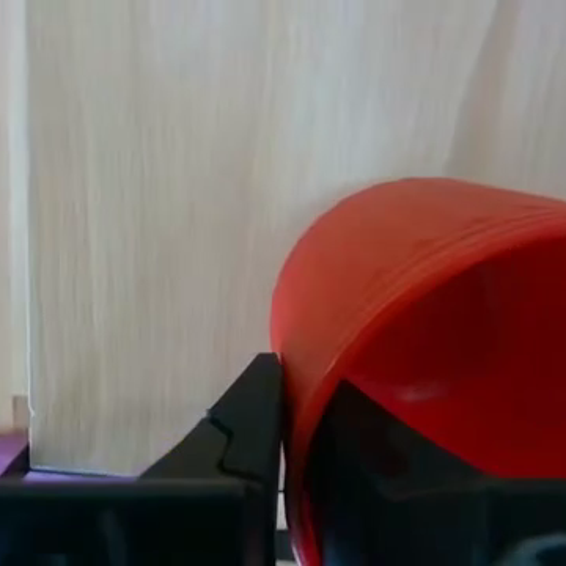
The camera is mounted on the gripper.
Input: How far ahead, along the approach direction, is the red cup from the gripper fingers?
(A) 145 millimetres
(B) 298 millimetres
(C) 70 millimetres
(D) 34 millimetres
Output: D
Input: To grab the red cup, do I steer left or right?
(A) left
(B) right
Output: B
